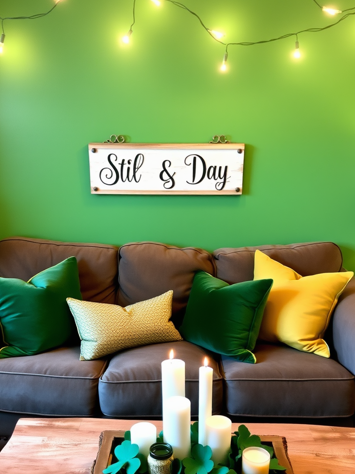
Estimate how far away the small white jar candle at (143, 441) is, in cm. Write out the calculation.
Edges: (146, 421), (146, 457)
Actual span: about 10.7 cm
Span in pixels = 457 - 421 = 36 px
Focal length: about 520 px
Depth = focal length * actual span / span in pixels = 520 * 10.7 / 36 = 154.6 cm
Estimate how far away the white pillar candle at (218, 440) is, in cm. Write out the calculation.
Edges: (219, 415), (216, 465)
Actual span: about 14.3 cm
Span in pixels = sqrt((219 - 216)^2 + (465 - 415)^2) = 50 px
Depth = focal length * actual span / span in pixels = 520 * 14.3 / 50 = 148.7 cm
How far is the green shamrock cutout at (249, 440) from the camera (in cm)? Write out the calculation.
Edges: (240, 424), (240, 457)
Actual span: about 9.9 cm
Span in pixels = 457 - 424 = 33 px
Depth = focal length * actual span / span in pixels = 520 * 9.9 / 33 = 156.0 cm
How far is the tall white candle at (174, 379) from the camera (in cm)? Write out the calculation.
Edges: (171, 349), (171, 396)
Actual span: about 13.7 cm
Span in pixels = 396 - 349 = 47 px
Depth = focal length * actual span / span in pixels = 520 * 13.7 / 47 = 151.6 cm
